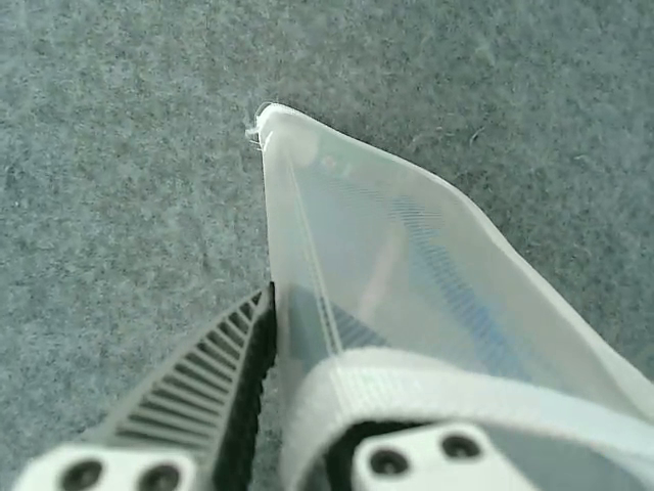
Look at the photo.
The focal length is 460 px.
Query: closer one? the spot at (472, 451) / the spot at (516, 195)
Result: The spot at (472, 451) is closest.
Query: Depth to the pouch at (409, 235), please.
Result: Close to 25.4 centimetres.
Query: What is the Euclidean distance between the spot at (472, 451) and the pouch at (409, 235)?
Result: I'd say 18.6 centimetres.
